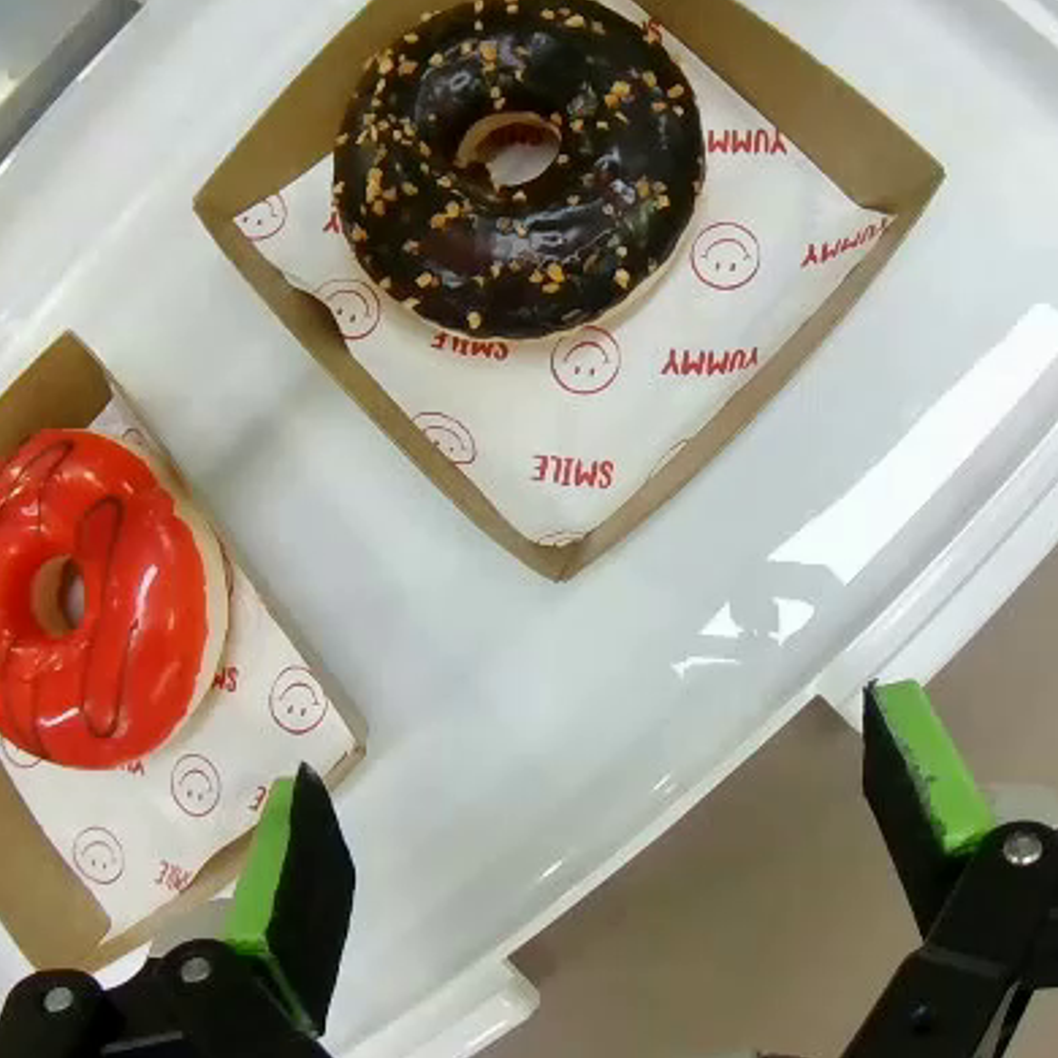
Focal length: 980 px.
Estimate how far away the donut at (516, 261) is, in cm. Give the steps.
Actual span ≈ 8.8 cm
Edge pixels: (359, 85), (677, 243)
Apparent span = √((677 − 359)² + (243 − 85)²) = 355 px
Depth = focal length × actual span / apparent span = 980 × 8.8 / 355 = 24.3 cm
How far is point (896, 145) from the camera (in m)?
0.225
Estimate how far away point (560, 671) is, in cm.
23.0
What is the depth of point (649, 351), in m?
0.241
